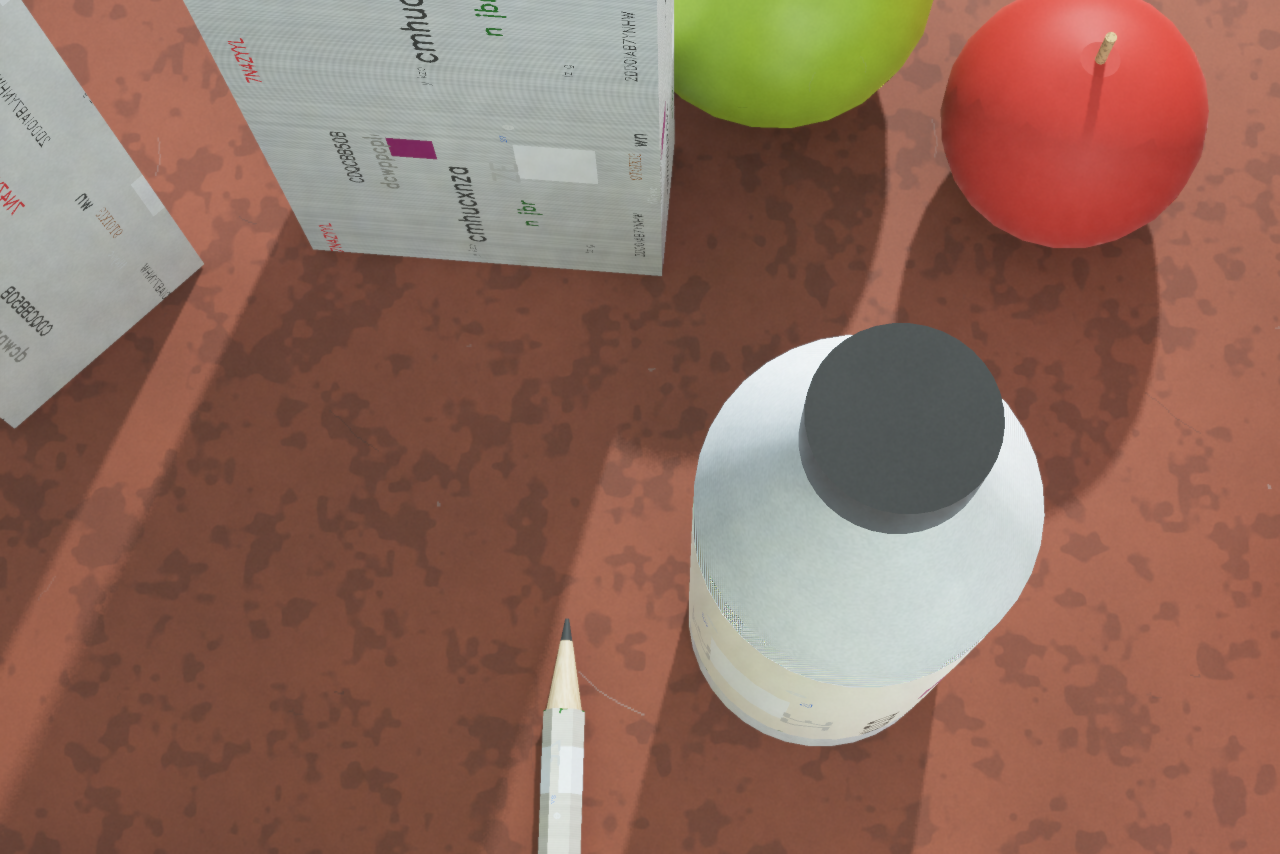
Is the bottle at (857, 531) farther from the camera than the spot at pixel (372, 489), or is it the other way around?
The spot at pixel (372, 489)
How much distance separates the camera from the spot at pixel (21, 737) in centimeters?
41.2 cm
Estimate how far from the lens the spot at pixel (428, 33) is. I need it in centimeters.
33.1 cm
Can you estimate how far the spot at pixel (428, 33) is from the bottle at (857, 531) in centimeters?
13.2 cm
